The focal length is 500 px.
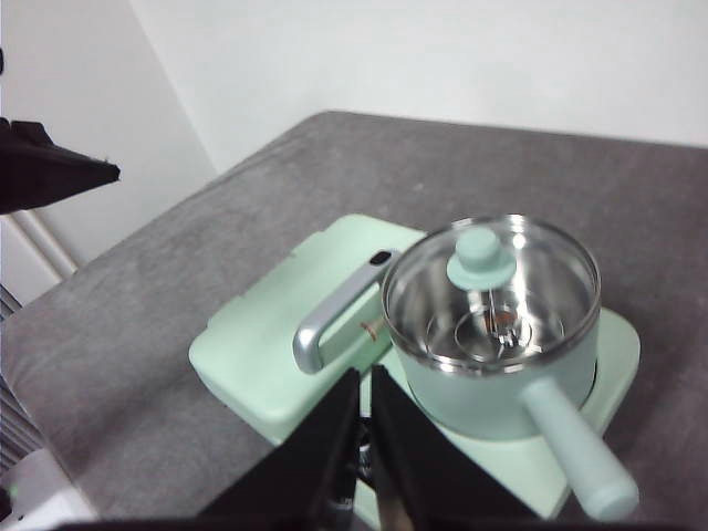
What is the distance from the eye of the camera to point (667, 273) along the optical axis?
1.671 feet

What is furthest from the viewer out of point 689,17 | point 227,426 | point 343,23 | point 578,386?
point 343,23

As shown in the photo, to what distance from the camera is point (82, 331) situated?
70.7 cm

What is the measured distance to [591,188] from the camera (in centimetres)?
64.5

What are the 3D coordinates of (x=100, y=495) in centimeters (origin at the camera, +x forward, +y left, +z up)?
(49.1, 25.7, -22.7)

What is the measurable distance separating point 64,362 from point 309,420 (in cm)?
69.5

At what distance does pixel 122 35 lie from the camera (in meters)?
1.32

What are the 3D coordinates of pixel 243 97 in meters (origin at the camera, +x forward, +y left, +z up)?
(1.281, 0.304, 0.426)

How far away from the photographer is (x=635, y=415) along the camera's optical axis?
0.41m

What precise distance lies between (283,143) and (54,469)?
69.9cm

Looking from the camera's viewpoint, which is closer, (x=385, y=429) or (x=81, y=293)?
(x=385, y=429)

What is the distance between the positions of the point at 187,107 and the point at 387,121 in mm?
820

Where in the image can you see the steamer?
[492, 321]

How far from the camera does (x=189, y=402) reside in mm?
552

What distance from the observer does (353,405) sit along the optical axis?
101 mm

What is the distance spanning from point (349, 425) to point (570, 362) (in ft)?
0.89

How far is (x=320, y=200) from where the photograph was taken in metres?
0.81

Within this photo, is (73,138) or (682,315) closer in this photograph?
(682,315)
